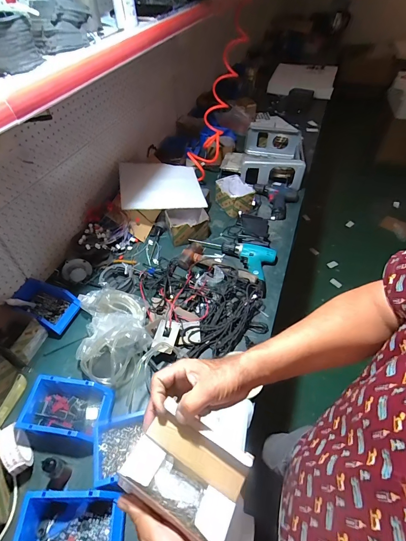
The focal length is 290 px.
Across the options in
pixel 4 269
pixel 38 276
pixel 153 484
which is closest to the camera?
pixel 153 484

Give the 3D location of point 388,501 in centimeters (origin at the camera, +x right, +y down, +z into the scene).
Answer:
(13.3, 16.7, 23.4)

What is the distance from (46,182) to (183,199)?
1.570 ft

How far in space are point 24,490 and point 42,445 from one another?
0.266 ft

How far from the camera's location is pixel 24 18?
1.349 ft

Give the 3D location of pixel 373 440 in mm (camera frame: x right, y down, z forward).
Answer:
(142, 141, 266)

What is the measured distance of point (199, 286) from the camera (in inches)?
35.66

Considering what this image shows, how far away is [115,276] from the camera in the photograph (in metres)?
0.960

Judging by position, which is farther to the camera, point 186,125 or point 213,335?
point 186,125

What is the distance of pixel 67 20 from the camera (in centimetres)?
51.5

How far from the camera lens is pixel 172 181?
1.178 metres

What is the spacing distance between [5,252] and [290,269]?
1666mm

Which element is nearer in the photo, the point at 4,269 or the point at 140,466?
the point at 140,466

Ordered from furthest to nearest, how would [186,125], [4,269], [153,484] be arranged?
[186,125]
[4,269]
[153,484]

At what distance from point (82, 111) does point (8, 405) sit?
0.871 metres

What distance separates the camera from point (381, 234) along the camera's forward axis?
221.6cm

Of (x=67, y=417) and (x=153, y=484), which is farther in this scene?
(x=67, y=417)

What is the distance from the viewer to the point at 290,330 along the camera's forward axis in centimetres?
43.7

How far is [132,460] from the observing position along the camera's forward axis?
1.209ft

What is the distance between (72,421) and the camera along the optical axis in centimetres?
69.0

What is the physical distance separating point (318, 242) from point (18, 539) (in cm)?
213.4

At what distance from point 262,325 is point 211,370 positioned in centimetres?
50.2

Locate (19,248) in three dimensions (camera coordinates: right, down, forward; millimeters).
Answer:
(-544, -65, 828)
